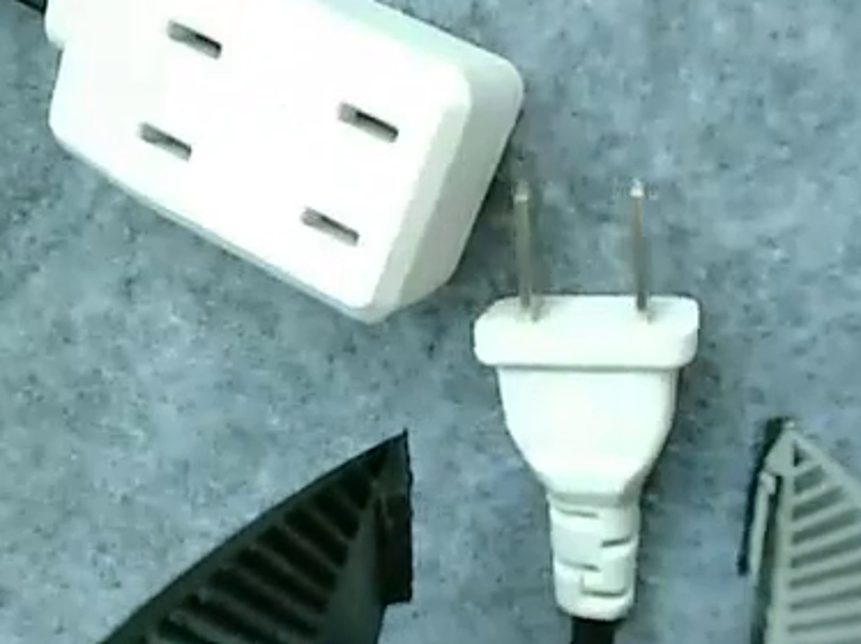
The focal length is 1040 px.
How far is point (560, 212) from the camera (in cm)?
12.2
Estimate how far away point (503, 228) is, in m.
0.125
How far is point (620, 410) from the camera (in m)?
0.117
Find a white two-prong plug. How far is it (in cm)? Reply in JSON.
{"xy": [585, 366], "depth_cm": 11.6}
